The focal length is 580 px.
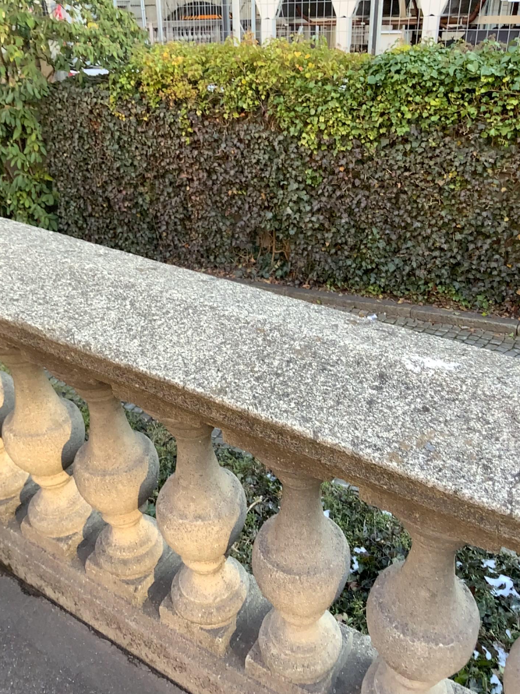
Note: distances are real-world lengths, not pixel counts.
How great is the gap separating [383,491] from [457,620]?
0.39m

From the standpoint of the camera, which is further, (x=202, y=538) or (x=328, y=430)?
(x=202, y=538)

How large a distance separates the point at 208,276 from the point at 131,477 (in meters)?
0.53

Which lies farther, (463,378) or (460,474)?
(463,378)

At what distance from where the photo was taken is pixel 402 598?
1.03 meters

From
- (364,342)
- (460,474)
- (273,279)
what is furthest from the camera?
(273,279)

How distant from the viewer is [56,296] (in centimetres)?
108

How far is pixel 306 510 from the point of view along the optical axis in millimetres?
1107

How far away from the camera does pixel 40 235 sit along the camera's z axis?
1.30 metres

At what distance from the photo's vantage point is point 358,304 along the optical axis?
3.57 feet

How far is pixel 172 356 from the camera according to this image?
91 cm

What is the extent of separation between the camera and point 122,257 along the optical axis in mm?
1220

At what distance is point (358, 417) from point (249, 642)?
0.84m

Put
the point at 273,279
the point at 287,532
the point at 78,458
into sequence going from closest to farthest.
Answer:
the point at 287,532 < the point at 273,279 < the point at 78,458

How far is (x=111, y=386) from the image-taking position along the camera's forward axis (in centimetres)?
112

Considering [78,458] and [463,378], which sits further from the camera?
[78,458]

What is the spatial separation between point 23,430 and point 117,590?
0.48 m

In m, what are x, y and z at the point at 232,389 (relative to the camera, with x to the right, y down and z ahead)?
(-0.04, 0.06, 0.84)

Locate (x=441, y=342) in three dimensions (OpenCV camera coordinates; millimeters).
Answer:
(291, -7, 940)

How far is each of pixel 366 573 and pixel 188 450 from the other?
192cm

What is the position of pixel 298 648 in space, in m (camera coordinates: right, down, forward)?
(0.08, 0.65, 1.28)

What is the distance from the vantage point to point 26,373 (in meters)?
1.43

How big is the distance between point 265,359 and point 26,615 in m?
1.27
